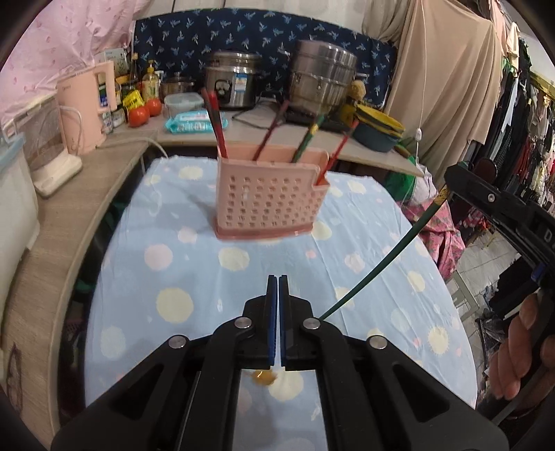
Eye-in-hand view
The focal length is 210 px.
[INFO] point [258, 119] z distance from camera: 75.9 cm
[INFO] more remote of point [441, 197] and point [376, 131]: Point [376, 131]
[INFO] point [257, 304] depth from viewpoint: 9.5 cm
